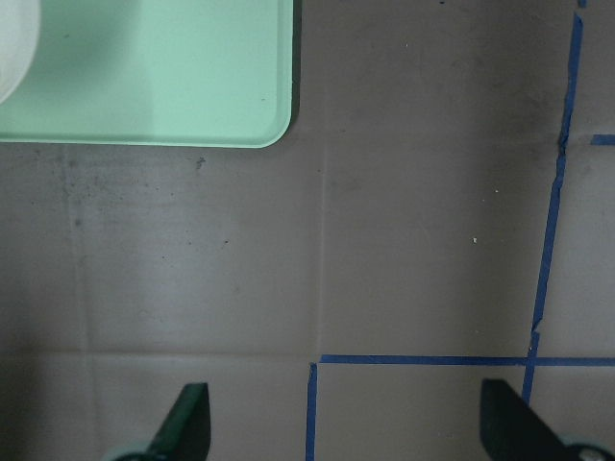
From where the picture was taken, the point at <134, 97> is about 41.9cm away.
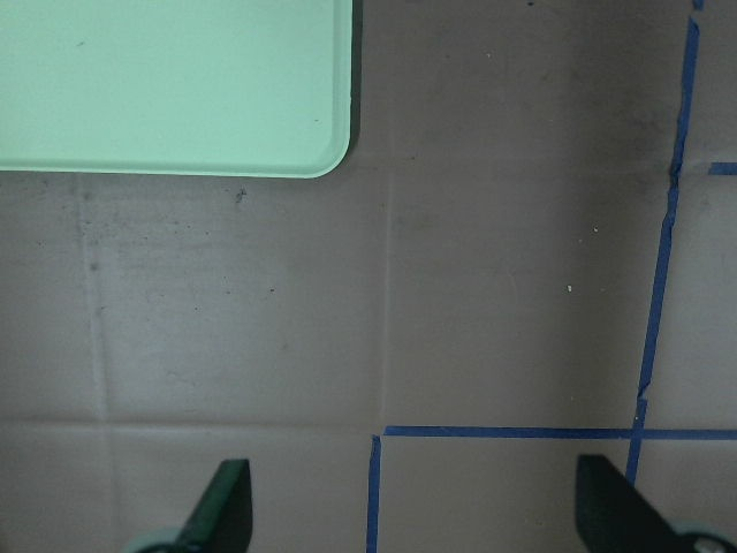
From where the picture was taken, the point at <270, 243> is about 44.4cm away.
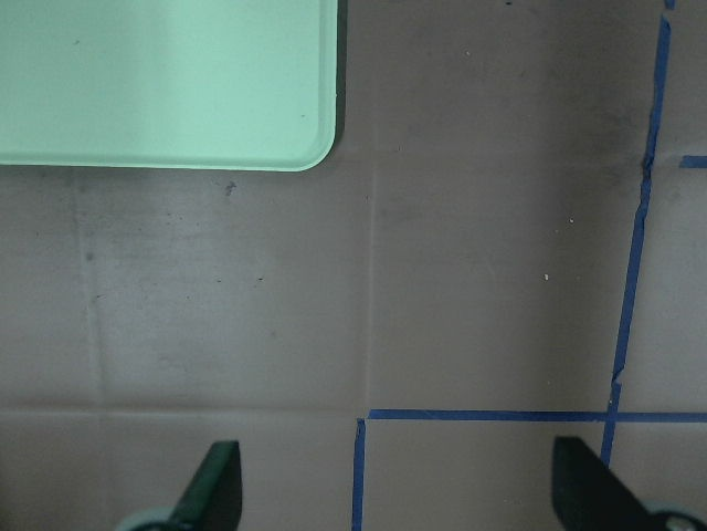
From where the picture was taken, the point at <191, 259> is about 44.8cm away.
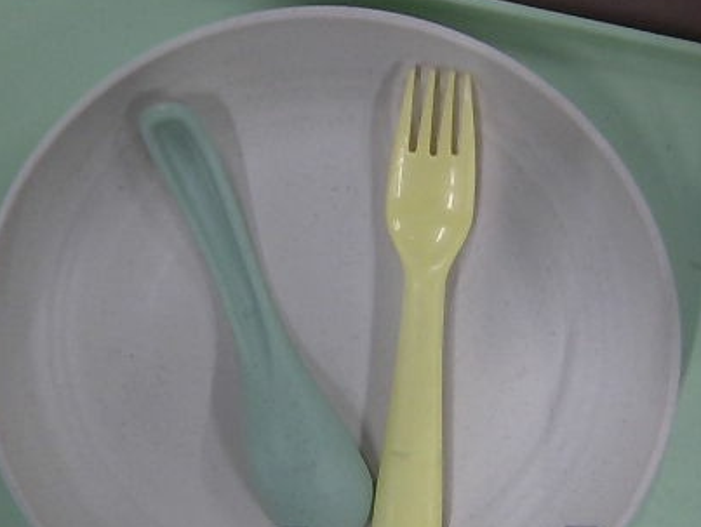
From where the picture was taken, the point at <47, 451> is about 24.9cm away.
